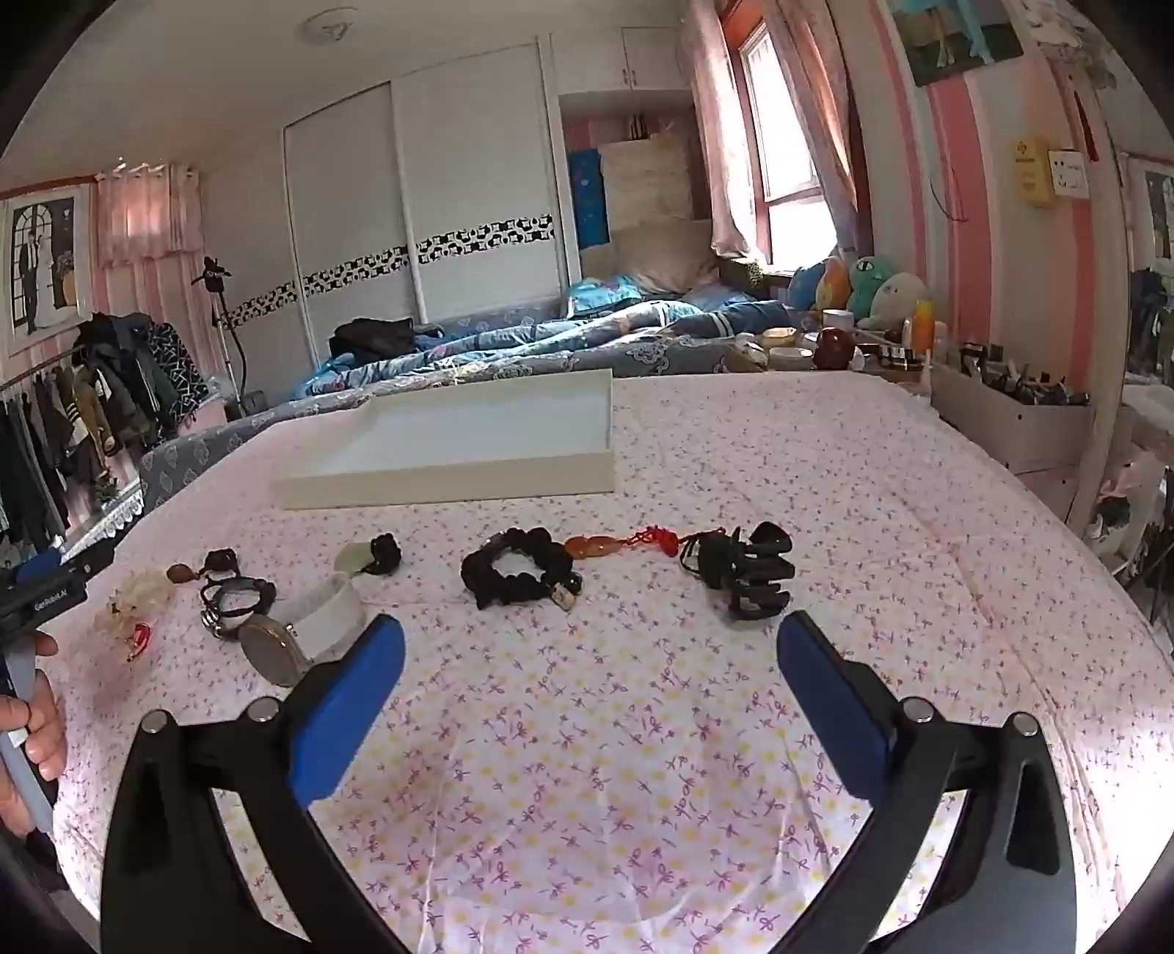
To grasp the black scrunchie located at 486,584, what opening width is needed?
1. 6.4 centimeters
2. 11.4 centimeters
1.
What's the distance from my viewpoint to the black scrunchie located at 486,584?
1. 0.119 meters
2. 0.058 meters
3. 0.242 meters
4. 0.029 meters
3.
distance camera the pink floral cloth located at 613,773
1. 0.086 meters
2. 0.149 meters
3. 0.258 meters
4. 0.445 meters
2.
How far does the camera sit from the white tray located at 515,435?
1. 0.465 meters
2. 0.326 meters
1.
